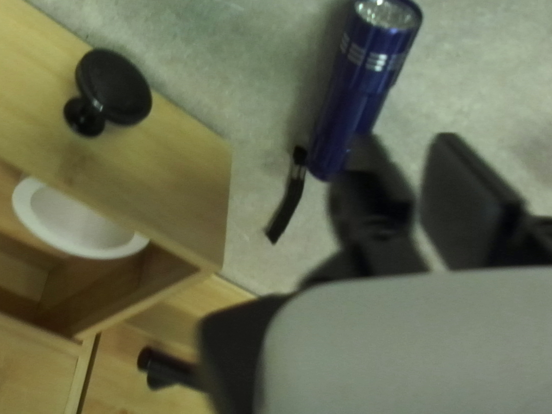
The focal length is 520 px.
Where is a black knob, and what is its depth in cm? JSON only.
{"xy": [113, 101], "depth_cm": 17.8}
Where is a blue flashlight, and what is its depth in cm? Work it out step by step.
Pixel: (383, 23)
Edge pixels: (331, 77), (386, 95)
Apparent span = sqrt((386 - 331)**2 + (95 - 77)**2) = 58 px
Actual span ~ 2.2 cm
Depth = focal length * actual span / apparent span = 520 * 2.2 / 58 = 19.7 cm
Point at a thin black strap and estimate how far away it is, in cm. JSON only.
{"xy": [298, 169], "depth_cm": 13.7}
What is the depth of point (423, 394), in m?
0.064
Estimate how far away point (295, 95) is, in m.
0.237
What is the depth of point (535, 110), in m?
0.227
